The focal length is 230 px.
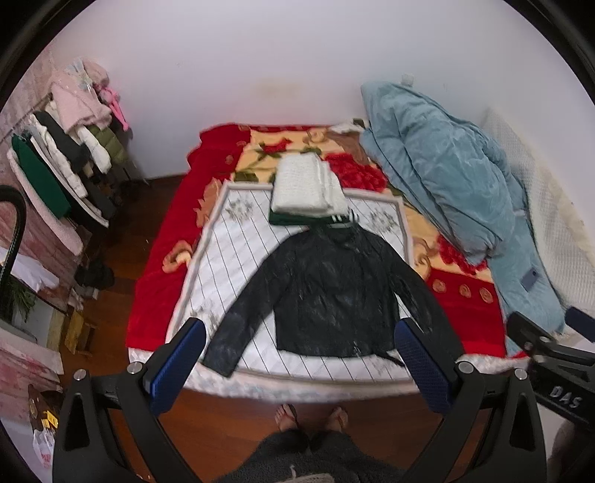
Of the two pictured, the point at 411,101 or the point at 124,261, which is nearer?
the point at 411,101

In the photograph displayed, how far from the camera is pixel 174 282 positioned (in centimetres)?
80.7

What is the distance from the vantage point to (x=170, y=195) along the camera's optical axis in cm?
161.4

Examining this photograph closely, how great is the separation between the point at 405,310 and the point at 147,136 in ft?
6.50

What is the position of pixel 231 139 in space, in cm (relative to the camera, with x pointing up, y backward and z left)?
(69.9, -125.3, 41.0)

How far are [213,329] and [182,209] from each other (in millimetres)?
605

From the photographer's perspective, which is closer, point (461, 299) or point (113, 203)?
point (461, 299)

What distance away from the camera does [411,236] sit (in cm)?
89.7

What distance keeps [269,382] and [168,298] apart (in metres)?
0.49

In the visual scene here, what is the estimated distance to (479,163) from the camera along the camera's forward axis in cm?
64.0

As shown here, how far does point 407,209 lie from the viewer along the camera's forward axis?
3.195 ft

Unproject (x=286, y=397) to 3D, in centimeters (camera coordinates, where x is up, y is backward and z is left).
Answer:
(-48.0, -64.7, 3.6)

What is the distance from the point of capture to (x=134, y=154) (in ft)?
4.74

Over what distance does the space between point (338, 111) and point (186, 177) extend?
0.98m

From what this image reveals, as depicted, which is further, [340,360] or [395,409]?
[395,409]

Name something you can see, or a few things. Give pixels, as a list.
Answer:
- full clothes rack (63, 167)

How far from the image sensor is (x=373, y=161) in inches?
43.86

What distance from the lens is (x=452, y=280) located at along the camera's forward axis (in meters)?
0.79
